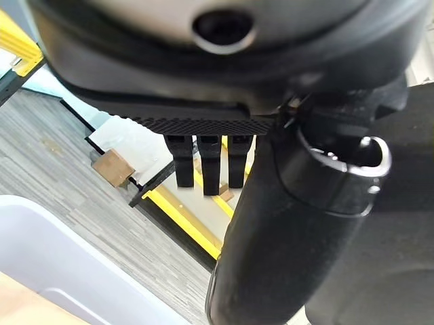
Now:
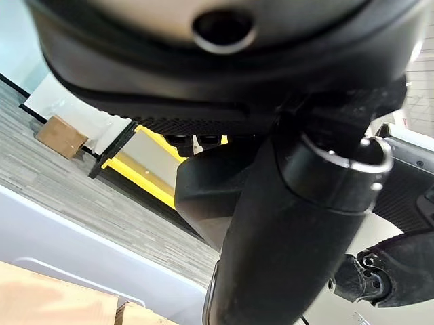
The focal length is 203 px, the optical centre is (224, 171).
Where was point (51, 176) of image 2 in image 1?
[97, 202]
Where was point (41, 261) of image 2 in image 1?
[66, 292]
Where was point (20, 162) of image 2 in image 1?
[74, 187]
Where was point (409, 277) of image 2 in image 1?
out of view
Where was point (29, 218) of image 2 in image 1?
[66, 246]
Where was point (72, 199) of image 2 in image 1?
[110, 225]
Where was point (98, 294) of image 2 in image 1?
out of view
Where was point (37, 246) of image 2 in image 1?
[67, 275]
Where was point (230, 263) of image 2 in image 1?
on the gripper
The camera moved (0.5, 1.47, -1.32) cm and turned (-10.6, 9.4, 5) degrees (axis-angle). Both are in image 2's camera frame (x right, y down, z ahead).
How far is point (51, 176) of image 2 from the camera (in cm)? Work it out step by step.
In image 1: (97, 202)
Lens distortion: small
With the camera's turn undone = (97, 202) rotated by (10.6, -9.4, -5) degrees = (50, 179)
Parallax in y = 179 - 176 = 3 px, too small to triangulate
Depth: about 113.2 cm
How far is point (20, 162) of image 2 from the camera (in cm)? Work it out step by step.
In image 1: (74, 187)
Lens distortion: small
With the camera's turn undone = (74, 187) rotated by (10.6, -9.4, -5) degrees = (16, 165)
Parallax in x = 16 - 20 = -4 px, too small to triangulate
Depth: about 103.5 cm
